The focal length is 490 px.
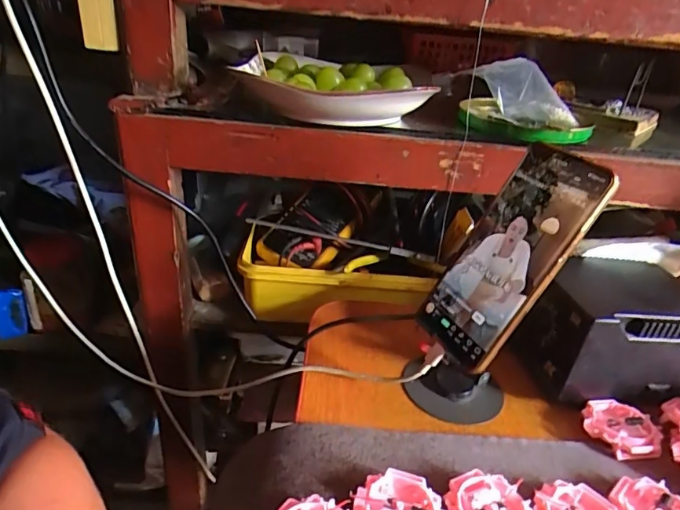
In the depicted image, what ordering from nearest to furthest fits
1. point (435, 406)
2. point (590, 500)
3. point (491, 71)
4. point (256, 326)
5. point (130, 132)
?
point (590, 500), point (435, 406), point (130, 132), point (491, 71), point (256, 326)

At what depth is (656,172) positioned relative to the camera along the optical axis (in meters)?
0.468

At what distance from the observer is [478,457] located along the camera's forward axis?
349 mm

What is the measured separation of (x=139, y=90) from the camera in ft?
1.480

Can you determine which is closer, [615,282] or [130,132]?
[130,132]

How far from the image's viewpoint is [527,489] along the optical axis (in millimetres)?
317

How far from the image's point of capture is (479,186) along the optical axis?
46.8 centimetres

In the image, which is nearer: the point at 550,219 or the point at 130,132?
the point at 550,219

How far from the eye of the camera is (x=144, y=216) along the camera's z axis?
0.485 metres

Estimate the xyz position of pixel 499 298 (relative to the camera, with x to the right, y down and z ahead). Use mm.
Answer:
(114, 31, 352)

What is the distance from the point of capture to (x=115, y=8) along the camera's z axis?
0.421m

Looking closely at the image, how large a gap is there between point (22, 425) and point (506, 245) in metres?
0.329

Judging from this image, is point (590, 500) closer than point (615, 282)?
Yes

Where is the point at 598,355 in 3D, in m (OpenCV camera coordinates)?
(0.200, 0.078, 0.381)

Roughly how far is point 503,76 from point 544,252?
241 millimetres

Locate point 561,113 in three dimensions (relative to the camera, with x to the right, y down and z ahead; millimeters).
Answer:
(222, -142, 494)

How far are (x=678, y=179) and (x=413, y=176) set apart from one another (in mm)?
255

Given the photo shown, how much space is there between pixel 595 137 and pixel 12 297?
728 millimetres

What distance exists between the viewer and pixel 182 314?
54.4 cm

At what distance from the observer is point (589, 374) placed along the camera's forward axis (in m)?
0.390

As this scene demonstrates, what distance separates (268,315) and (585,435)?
341mm

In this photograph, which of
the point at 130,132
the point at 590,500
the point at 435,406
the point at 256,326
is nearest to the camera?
the point at 590,500

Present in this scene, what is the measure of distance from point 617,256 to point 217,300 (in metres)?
0.440
